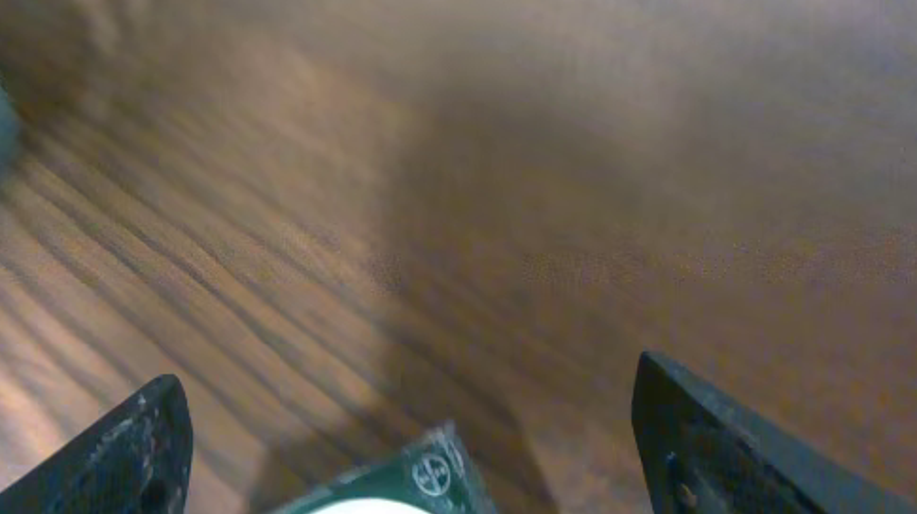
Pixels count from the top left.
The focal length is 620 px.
> TCP to the green packet, side/vertical/depth components? (in millimetres)
3 to the right; 37 down; 16 forward
